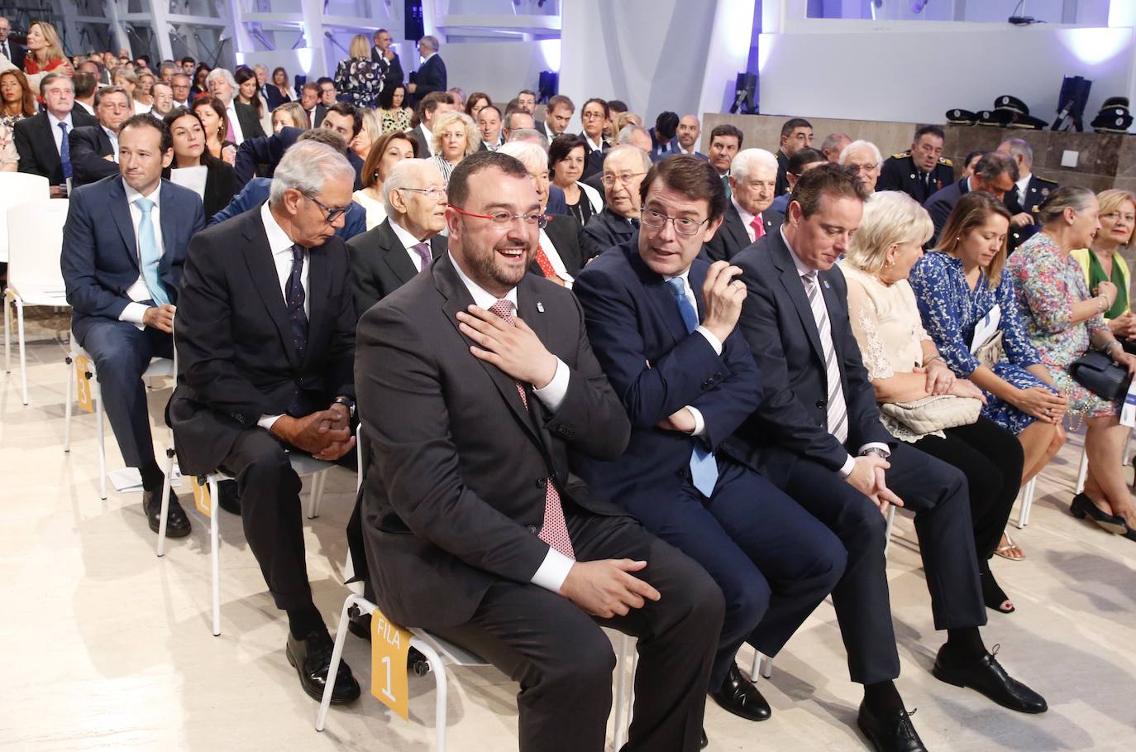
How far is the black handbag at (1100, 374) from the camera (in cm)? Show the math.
Endpoints: (1071, 363), (1125, 396)
Real size ≈ 26.3 cm
Size in the image = √((1125 − 1071)² + (396 − 363)²) = 63 px
Focal length ≈ 950 px
Distance = focal length × real size / size in the image = 950 × 26.3 / 63 = 396.6 cm
